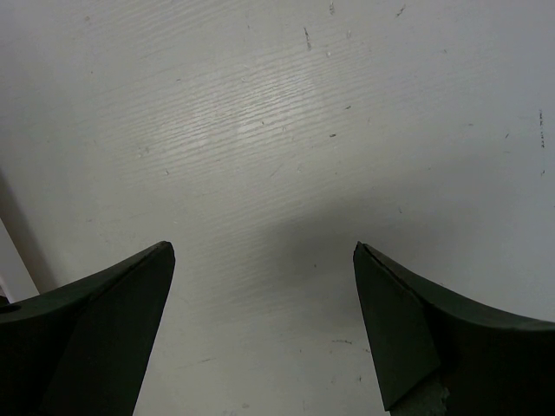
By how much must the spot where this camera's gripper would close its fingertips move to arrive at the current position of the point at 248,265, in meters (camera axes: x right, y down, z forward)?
(-0.017, 0.025, 0.118)

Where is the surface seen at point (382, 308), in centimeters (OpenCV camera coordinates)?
(3.5, 3.1, 11.2)

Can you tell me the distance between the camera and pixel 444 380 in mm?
72

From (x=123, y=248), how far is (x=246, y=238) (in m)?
0.102

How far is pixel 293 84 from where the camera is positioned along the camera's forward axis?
0.240 metres

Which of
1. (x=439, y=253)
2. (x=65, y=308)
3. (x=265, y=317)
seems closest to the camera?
(x=65, y=308)

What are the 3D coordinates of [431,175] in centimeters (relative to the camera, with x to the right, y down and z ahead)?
(11.0, -2.7, 24.3)

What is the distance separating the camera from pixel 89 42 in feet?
0.808

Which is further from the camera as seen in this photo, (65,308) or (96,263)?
(96,263)

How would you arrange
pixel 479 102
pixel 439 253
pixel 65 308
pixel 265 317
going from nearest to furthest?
pixel 65 308
pixel 479 102
pixel 439 253
pixel 265 317

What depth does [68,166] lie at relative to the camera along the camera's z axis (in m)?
0.265

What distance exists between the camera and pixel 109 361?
94 millimetres

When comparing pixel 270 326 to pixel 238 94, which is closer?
pixel 238 94

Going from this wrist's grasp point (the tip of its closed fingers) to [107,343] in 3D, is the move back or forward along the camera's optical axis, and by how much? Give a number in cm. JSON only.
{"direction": "back", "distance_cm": 5.6}

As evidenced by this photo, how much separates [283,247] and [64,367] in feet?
0.641

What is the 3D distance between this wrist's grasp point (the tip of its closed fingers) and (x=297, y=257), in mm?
116

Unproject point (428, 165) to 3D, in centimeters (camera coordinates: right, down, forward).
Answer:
(10.8, -3.4, 24.2)

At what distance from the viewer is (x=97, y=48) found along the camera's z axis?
247mm

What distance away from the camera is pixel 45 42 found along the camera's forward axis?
0.249 meters

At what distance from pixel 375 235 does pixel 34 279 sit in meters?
0.284

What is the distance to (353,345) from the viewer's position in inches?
10.69

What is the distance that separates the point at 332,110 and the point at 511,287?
188 millimetres

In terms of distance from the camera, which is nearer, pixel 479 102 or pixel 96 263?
pixel 479 102

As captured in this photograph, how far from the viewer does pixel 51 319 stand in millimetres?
69

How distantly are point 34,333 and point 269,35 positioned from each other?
230 millimetres

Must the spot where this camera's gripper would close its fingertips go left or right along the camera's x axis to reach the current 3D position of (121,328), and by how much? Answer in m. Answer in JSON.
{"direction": "left", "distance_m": 0.040}

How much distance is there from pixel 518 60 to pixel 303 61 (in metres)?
0.143
